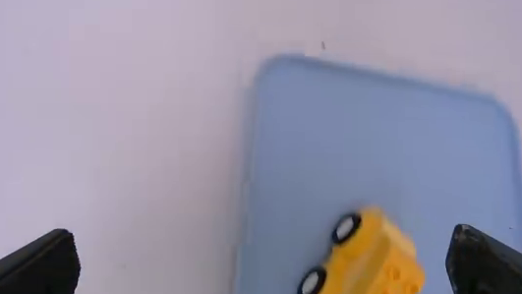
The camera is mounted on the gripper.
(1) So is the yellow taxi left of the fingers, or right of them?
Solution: Right.
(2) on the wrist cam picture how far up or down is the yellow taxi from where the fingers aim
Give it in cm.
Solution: Down: 14.5 centimeters.
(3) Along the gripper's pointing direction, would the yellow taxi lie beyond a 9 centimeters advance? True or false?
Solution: True.
